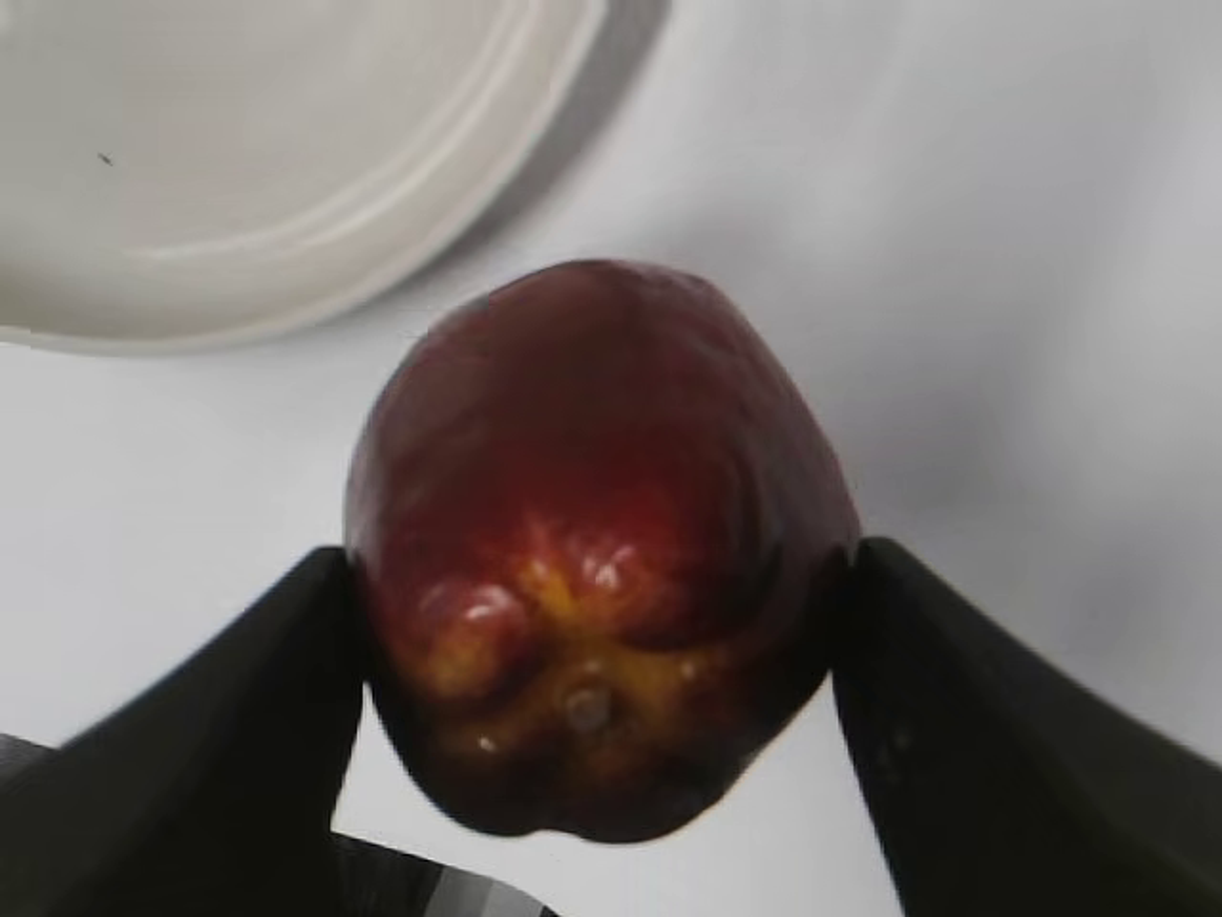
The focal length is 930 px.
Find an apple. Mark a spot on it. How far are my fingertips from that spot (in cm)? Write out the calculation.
Where the fingertips would meet: pixel (606, 620), depth ≈ 12.1 cm
Apple: pixel (602, 499), depth ≈ 8.9 cm
Ahead = object depth − fingertip depth = 8.9 − 12.1 = -3.2 cm
Right of the fingertips ≈ 0.0 cm
Down from the fingertips ≈ -1.8 cm
Distance = √(ahead² + right² + down²) = √((-3.2)² + 0.0² + (-1.8)²) = 3.7 cm
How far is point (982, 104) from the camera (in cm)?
17.8
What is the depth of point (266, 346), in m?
0.216
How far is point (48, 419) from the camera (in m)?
0.231
